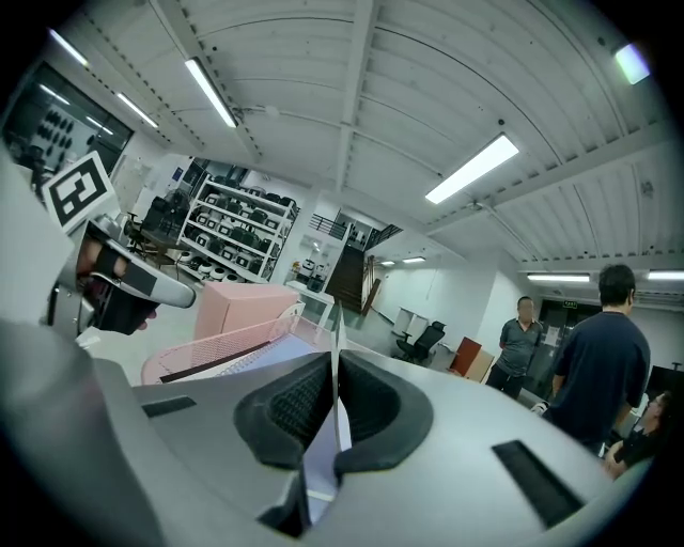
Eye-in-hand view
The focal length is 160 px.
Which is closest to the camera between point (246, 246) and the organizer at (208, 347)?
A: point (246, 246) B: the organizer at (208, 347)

B: the organizer at (208, 347)

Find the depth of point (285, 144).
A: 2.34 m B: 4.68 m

A: 2.34 m

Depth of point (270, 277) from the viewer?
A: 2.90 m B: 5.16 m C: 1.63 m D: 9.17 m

A: 2.90 m

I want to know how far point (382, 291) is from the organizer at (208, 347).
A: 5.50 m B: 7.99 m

A: 5.50 m

